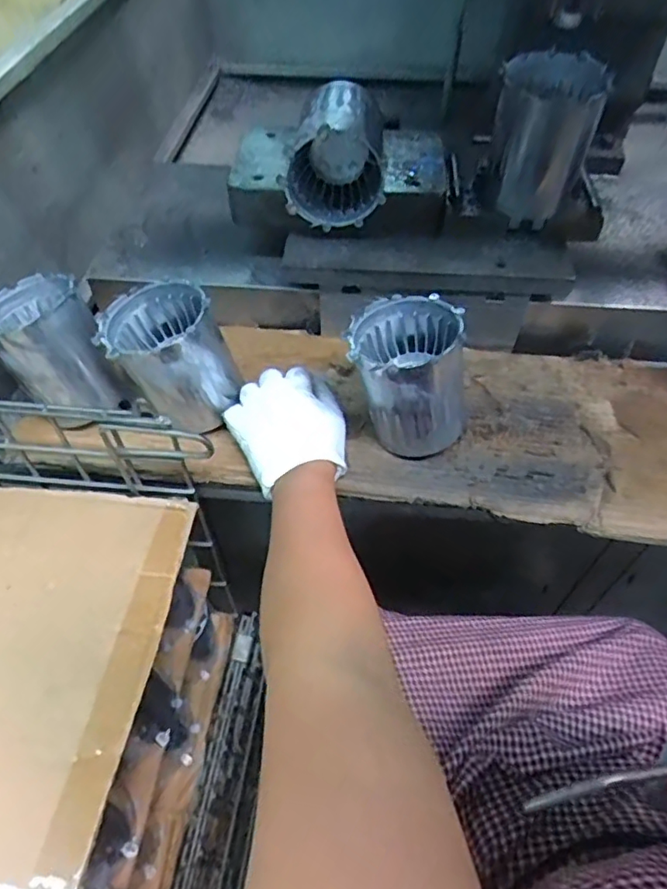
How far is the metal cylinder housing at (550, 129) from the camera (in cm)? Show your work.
Edges: (564, 52), (532, 230)
Actual span: about 17.6 cm
Span in pixels = sqrt((564 - 532)^2 + (230 - 52)^2) = 181 px
Focal length: about 580 px
Distance = focal length * actual span / span in pixels = 580 * 17.6 / 181 = 56.4 cm
